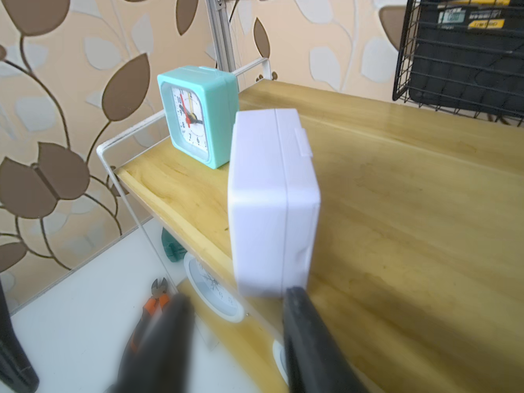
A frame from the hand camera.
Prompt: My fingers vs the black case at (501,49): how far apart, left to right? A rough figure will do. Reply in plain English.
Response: Close to 18 cm to the right.

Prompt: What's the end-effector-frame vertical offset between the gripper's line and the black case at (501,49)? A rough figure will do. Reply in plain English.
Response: Looks like 7 cm up.

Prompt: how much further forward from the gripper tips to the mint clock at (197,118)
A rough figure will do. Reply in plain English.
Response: 11 cm more.

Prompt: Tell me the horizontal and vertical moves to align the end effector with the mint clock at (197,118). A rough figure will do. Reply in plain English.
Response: Needs 3 cm to the left and 3 cm up to point at the mint clock at (197,118).

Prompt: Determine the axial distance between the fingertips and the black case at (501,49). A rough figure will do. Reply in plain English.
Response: Still 13 cm.

